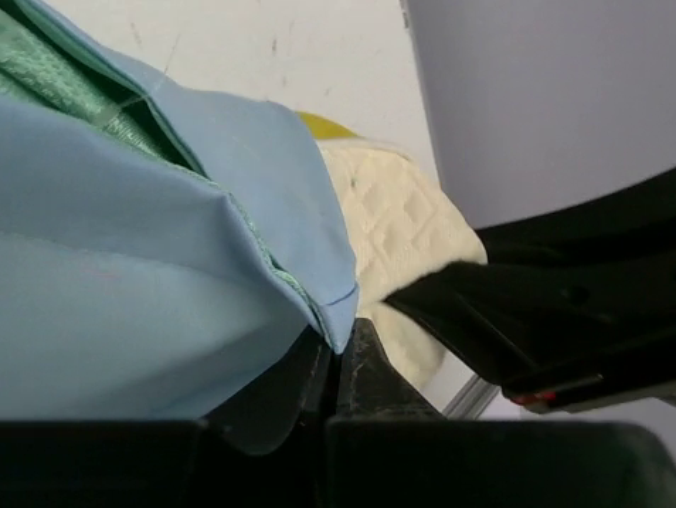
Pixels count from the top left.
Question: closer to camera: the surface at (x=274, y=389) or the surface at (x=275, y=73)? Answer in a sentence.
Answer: It looks like the surface at (x=274, y=389) is nearer.

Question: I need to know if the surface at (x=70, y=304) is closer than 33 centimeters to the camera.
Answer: yes

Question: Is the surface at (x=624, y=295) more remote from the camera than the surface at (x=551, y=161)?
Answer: no

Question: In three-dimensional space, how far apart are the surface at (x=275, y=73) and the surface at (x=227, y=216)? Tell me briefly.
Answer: About 28.5 centimeters, straight-line.

